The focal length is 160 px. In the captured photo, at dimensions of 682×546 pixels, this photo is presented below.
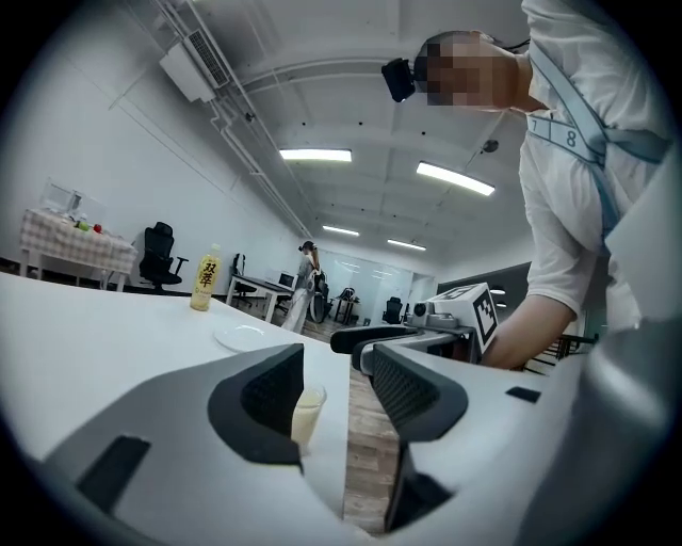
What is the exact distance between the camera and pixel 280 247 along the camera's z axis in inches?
197.71

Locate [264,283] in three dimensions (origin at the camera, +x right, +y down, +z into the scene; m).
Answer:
(-1.097, 0.190, 2.206)

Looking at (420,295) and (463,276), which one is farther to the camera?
(420,295)

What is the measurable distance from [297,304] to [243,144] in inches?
123.16

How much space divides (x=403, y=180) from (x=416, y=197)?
0.657m

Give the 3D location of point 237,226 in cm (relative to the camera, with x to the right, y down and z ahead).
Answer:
(-229.9, -96.9, 316.5)

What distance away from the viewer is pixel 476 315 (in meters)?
0.131

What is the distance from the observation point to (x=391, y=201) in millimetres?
4037

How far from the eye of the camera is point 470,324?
135mm

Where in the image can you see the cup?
(307, 415)

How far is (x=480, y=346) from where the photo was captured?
12.2 centimetres

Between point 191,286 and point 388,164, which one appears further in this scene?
point 388,164

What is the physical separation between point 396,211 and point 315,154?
3.034 metres

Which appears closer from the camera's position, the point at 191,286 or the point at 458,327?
the point at 458,327

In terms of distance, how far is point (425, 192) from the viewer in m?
3.303

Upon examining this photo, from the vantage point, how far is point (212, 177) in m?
2.224

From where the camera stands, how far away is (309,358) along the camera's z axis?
385 millimetres

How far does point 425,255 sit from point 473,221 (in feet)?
7.427
